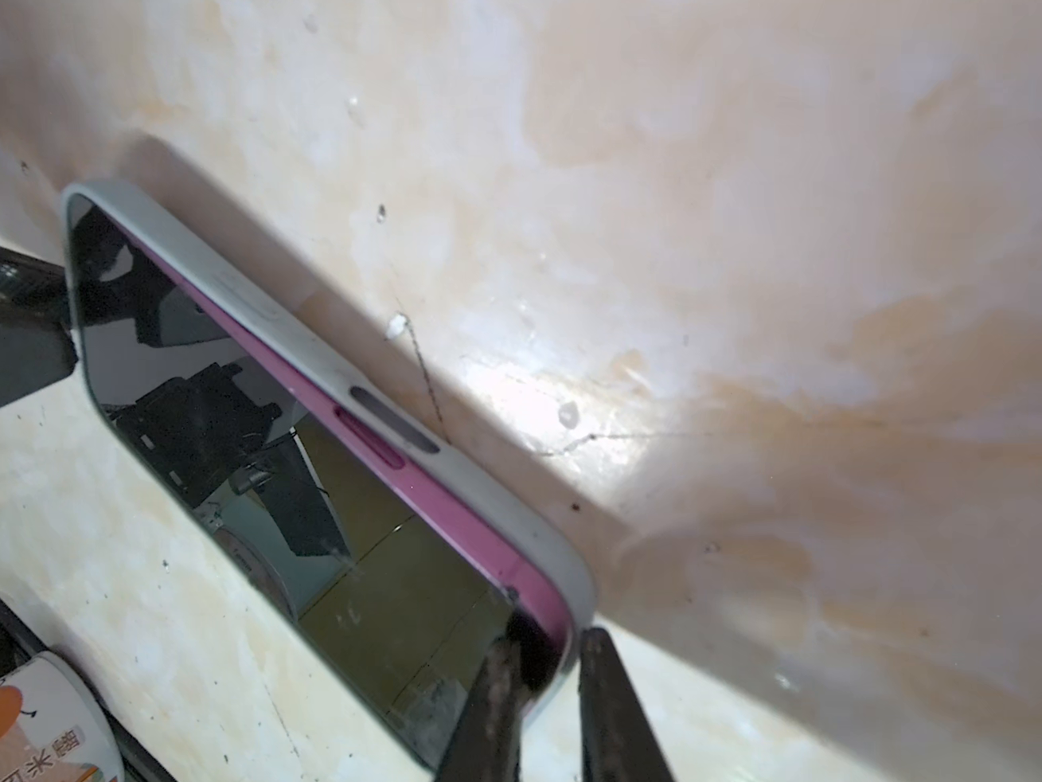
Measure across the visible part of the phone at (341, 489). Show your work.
Actual size ~ 14.7 cm
Edges: (64, 193), (542, 703)
Size in the image = sqrt((542 - 64)**2 + (703 - 193)**2) = 699 px
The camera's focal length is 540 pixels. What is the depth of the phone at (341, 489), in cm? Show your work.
Distance from the camera = focal length * actual size / size in the image = 540 * 14.7 / 699 = 11.4 cm
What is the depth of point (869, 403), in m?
0.074
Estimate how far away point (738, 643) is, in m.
0.092
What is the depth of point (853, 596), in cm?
8.2
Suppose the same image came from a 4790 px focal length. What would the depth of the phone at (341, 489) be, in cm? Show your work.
Distance from the camera = focal length * actual size / size in the image = 4790 * 14.7 / 699 = 100.7 cm
